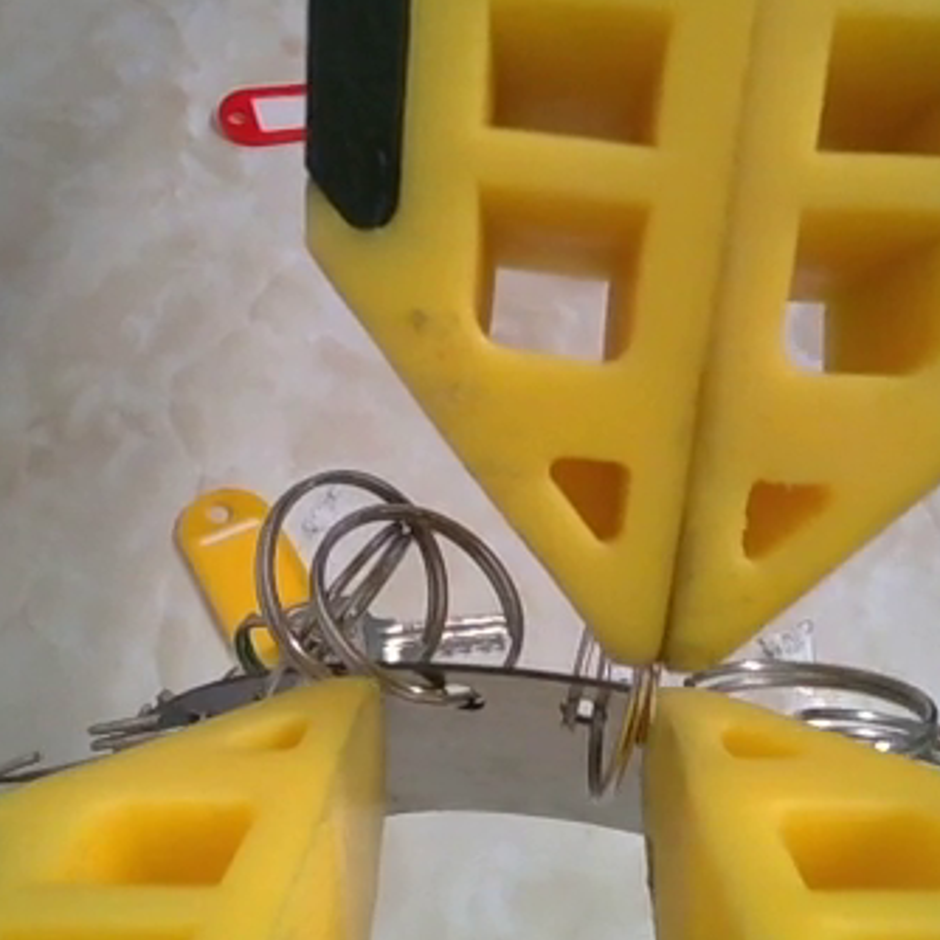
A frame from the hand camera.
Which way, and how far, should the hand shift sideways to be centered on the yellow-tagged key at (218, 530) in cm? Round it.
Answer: Left 7 centimeters.
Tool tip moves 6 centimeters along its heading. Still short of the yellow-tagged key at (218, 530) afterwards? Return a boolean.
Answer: True
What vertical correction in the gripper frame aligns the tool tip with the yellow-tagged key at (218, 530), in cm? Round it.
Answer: Down 8 centimeters.
